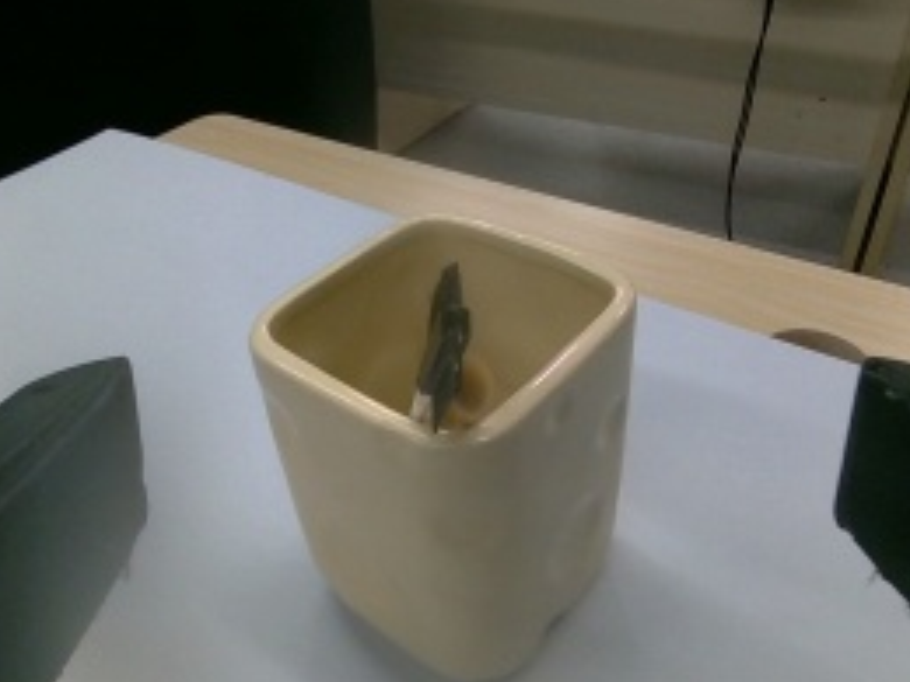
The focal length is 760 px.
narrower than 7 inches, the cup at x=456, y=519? Yes
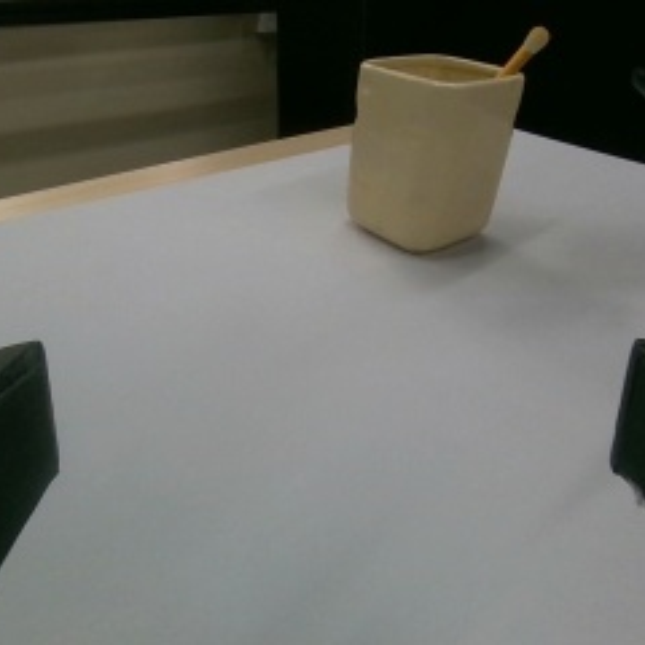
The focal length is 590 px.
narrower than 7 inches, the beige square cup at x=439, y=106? Yes
